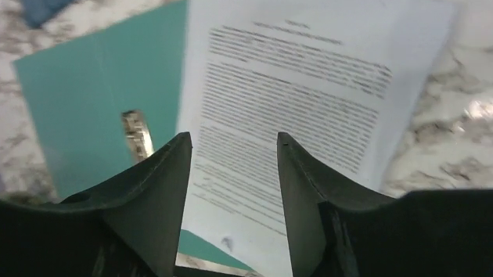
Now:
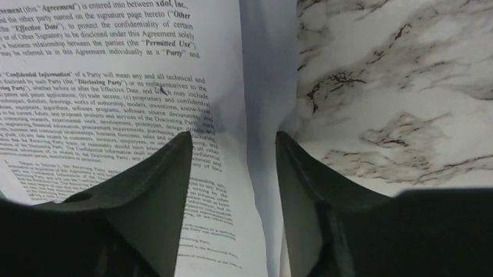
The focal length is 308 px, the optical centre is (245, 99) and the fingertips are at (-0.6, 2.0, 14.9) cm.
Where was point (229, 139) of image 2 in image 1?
[372, 152]
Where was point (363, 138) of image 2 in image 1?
[441, 168]
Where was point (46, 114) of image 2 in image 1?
[256, 101]
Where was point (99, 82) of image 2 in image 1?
[306, 93]
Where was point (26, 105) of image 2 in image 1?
[247, 92]
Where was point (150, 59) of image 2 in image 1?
[349, 90]
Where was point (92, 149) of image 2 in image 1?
[270, 132]
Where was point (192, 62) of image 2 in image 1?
[376, 99]
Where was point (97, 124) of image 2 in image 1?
[286, 117]
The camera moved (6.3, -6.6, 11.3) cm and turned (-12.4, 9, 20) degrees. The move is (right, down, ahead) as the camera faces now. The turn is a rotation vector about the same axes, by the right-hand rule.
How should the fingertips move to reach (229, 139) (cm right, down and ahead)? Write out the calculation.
In image 1: (372, 152)
Lens distortion: small
With the camera's turn undone = (372, 152) rotated by (12.4, -9, -20) degrees = (318, 49)
Shift in y = 49 - 139 = -90 px
Pixels from centre = 49 - 99 = -50 px
Depth = (focal length * move down - pixels from centre * move ahead) / shift = (308 * (-6.6) - (-50) * 11.3) / (-90) = (-2032.8 - (-565)) / (-90) = -1467.8 / (-90) = 16.3 cm
Right of the camera = (x - centre x) * depth / focal length = (229 - 245) * 16.3 / 308 = -0.8 cm
Down from the camera = (y - centre y) * depth / focal length = (139 - 99) * 16.3 / 308 = 2.1 cm
Offset = (right, down, depth) - fingertips = (-0.8, 2.1, 16.3) - (-0.6, 2.0, 14.9) = (-0.2, 0.1, 1.4) cm
Between the fingers? maybe
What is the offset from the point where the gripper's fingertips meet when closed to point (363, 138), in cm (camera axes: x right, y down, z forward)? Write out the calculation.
In image 1: (441, 168)
Lens distortion: small
With the camera's turn undone = (441, 168) rotated by (12.4, -9, -20) degrees = (379, 42)
Shift in y = 42 - 138 = -96 px
Pixels from centre = 42 - 99 = -57 px
Depth = (focal length * move down - pixels from centre * move ahead) / shift = (308 * (-6.6) - (-57) * 11.3) / (-96) = (-2032.8 - (-644.1)) / (-96) = -1388.7 / (-96) = 14.5 cm
Right of the camera = (x - centre x) * depth / focal length = (363 - 245) * 14.5 / 308 = 5.6 cm
Down from the camera = (y - centre y) * depth / focal length = (138 - 99) * 14.5 / 308 = 1.8 cm
Offset = (right, down, depth) - fingertips = (5.6, 1.8, 14.5) - (-0.6, 2.0, 14.9) = (6.2, -0.2, -0.4) cm
Between the fingers? no
